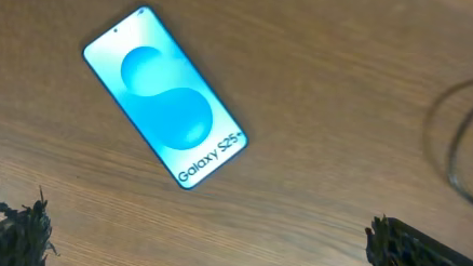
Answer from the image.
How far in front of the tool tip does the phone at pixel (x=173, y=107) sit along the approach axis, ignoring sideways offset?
214 mm along the approach axis.
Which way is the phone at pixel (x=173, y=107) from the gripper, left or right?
Pretty sure it's left.
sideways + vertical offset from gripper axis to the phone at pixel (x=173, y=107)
It's 38 mm to the left and 65 mm down in the gripper's frame.
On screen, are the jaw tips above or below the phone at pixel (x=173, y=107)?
The jaw tips appear below the phone at pixel (x=173, y=107) in the shot.
